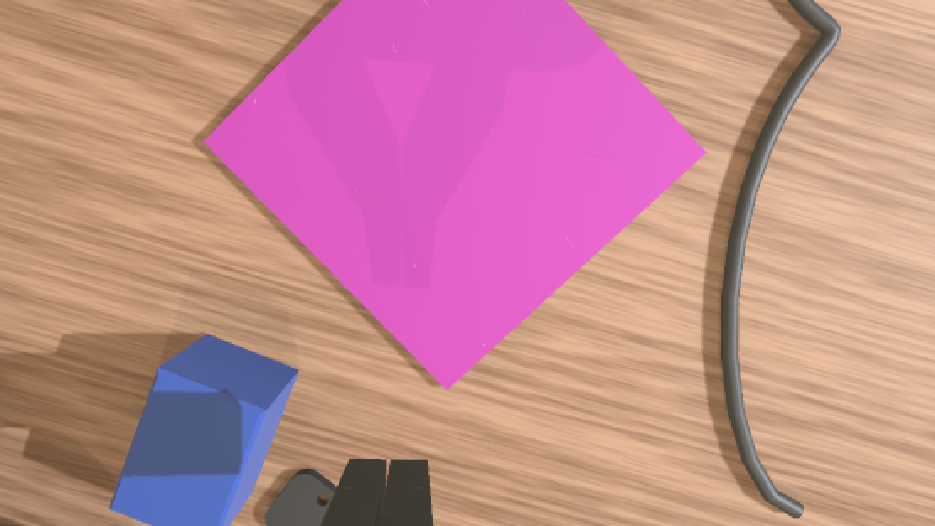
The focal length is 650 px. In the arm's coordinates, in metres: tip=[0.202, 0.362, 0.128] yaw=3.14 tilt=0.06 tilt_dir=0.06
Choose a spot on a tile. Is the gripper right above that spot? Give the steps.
Tile: at (454, 140)
Spot straight below the gripper: (420, 384)
Gap right in the picture ≈ 0.009 m
Gap up in the picture ≈ 0.079 m
Picture right, in the arm's axes = (cos(yaw), sin(yaw)) = (cos(3.14), sin(3.14)) = (-1.000, 0.002)
Picture up, in the arm's axes = (-sin(yaw), cos(yaw)) = (-0.002, -1.000)
Move = gap right × picture right + gap up × picture up = 0.009 × (-1.000, 0.002) + 0.079 × (-0.002, -1.000) = (-0.009, -0.079) m
Goal = tip + move = (0.202, 0.362) + (-0.009, -0.079) = (0.193, 0.283) m
Length of the move = √((-0.009)² + (-0.079)²) = 0.080 m
Lined up (within 0.02 m)? 0.080 ≥ 0.02, so no
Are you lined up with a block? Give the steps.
Block: at (203, 439)
Spot straight below the gripper: (420, 384)
Gap right in the picture ≈ -0.057 m
Gap up in the picture ≈ -0.004 m
Picture right, in the arm's axes = (cos(yaw), sin(yaw)) = (cos(3.14), sin(3.14)) = (-1.000, 0.002)
Picture up, in the arm's axes = (-sin(yaw), cos(yaw)) = (-0.002, -1.000)
Move = gap right × picture right + gap up × picture up = -0.057 × (-1.000, 0.002) + (-0.004) × (-0.002, -1.000) = (0.057, 0.004) m
Goal = tip + move = (0.202, 0.362) + (0.057, 0.004) = (0.259, 0.366) m
Length of the move = √(0.057² + 0.004²) = 0.057 m
Lined up (within 0.02 m)? 0.057 ≥ 0.02, so no
